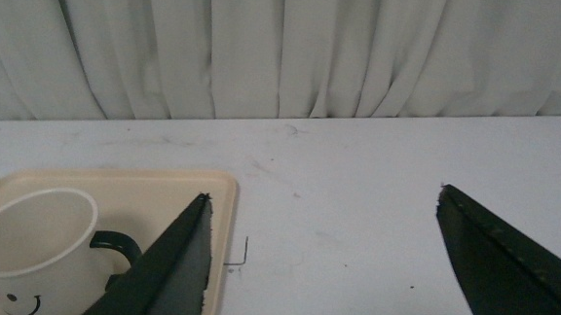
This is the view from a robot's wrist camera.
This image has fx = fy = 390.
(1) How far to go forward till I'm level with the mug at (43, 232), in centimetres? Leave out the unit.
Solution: 17.7
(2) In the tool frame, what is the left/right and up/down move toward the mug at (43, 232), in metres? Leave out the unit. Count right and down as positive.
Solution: [-0.226, 0.210]
